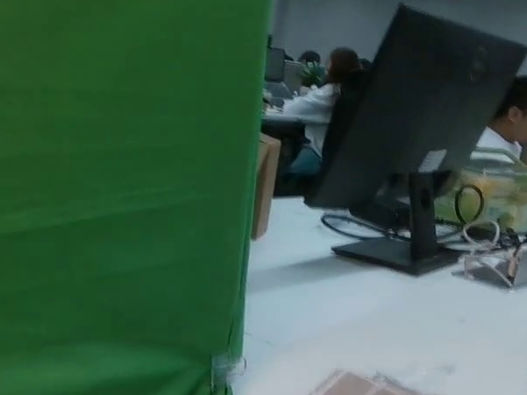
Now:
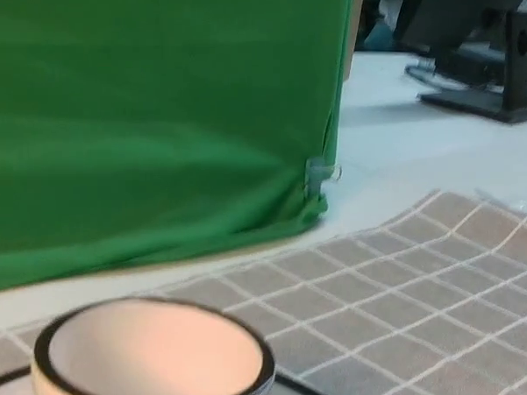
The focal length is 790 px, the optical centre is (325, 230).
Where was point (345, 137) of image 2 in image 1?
[257, 309]
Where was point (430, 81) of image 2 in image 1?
[344, 229]
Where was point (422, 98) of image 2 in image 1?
[335, 251]
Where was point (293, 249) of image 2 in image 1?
out of view
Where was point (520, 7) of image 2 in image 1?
[420, 168]
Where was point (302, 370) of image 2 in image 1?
out of view
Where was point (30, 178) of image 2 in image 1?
out of view
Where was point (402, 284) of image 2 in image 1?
out of view
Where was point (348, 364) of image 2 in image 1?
out of view
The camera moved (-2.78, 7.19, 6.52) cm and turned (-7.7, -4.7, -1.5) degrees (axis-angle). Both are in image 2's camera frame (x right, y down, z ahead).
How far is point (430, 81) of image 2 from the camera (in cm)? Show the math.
Same point in image 1: (344, 229)
Lens distortion: small
Corrected for the turn = (344, 229) rotated by (7.7, 4.7, 1.5) degrees = (411, 123)
Disparity in y = 123 - 81 = 42 px
Pixels from centre = 123 - 230 = -107 px
Depth = (focal length * move down - pixels from centre * move ahead) / disparity = (790 * 7.19 - (-107) * 6.52) / 42 = (5680.1 - (-697.64)) / 42 = 6377.74 / 42 = 151.9 cm
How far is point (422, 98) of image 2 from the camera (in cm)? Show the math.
Same point in image 1: (335, 251)
Lens distortion: small
Corrected for the turn = (335, 251) rotated by (7.7, 4.7, 1.5) degrees = (401, 145)
Disparity in y = 145 - 98 = 47 px
Pixels from centre = 145 - 230 = -85 px
Depth = (focal length * move down - pixels from centre * move ahead) / disparity = (790 * 7.19 - (-85) * 6.52) / 47 = (5680.1 - (-554.2)) / 47 = 6234.3 / 47 = 132.6 cm
